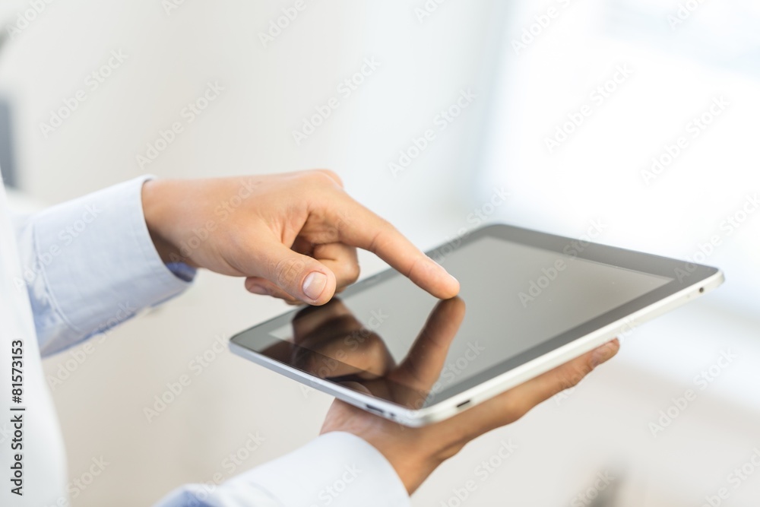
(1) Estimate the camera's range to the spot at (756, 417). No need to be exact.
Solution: approx. 840 mm
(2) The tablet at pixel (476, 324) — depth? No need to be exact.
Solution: approx. 643 mm
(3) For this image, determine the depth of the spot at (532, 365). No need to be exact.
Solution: approx. 588 mm
